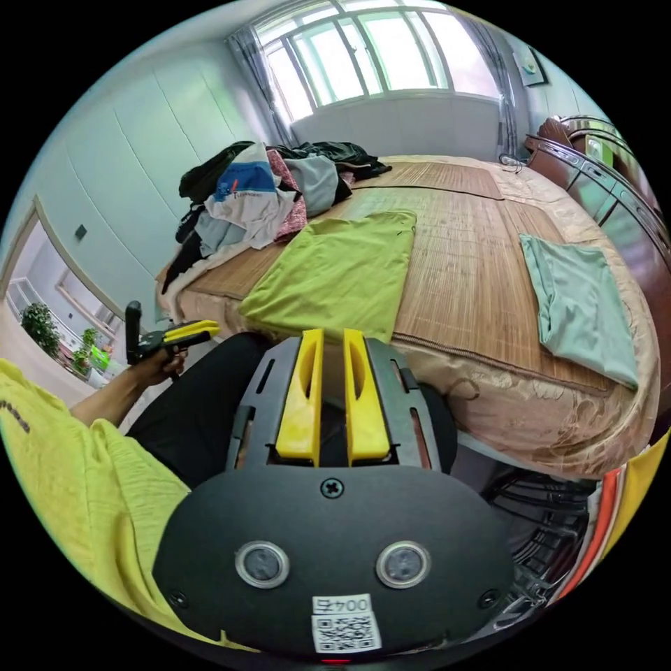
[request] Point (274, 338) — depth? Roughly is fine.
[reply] 0.42 metres.
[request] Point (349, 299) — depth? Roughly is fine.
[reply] 0.36 metres.
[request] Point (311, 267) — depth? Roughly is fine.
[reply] 0.44 metres.
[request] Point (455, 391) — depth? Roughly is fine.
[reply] 0.25 metres.
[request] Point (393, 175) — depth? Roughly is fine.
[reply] 0.81 metres.
